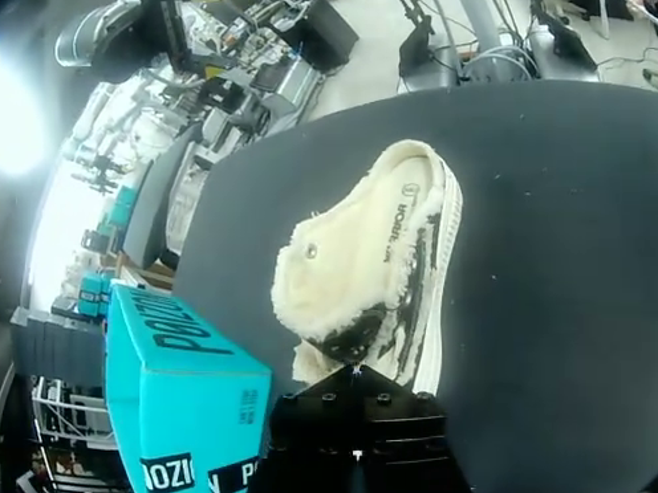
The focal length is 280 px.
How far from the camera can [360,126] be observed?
33.8 cm

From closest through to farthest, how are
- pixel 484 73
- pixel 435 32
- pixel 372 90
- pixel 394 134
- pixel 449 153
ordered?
pixel 449 153, pixel 394 134, pixel 484 73, pixel 435 32, pixel 372 90

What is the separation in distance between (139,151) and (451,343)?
4.32 m

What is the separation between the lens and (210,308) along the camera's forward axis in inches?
17.18

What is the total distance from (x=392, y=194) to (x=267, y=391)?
0.828 feet

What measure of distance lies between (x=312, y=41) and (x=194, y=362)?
214.5 cm

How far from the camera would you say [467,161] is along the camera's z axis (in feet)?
0.75

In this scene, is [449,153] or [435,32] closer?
[449,153]

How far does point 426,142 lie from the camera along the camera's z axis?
0.869ft

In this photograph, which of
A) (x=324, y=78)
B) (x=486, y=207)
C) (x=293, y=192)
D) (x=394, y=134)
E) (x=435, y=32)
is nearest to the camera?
(x=486, y=207)

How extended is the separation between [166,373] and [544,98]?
446mm

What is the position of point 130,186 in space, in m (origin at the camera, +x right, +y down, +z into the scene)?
(-1.848, -0.590, 2.086)

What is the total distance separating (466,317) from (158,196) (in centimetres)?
133.7

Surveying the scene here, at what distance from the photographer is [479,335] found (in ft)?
0.59

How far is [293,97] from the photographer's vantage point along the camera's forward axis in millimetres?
1728

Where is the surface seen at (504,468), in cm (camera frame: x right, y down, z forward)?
(12.7, 16.3, 12.6)

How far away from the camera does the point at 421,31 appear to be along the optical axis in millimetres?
794

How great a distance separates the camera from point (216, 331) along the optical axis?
38.9 cm

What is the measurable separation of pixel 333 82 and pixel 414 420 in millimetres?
2129

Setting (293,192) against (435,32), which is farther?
(435,32)

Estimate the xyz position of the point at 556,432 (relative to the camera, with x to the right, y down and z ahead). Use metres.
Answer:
(0.158, 0.129, 0.113)

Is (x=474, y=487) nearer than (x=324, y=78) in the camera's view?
Yes

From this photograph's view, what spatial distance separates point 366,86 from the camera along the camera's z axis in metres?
1.54
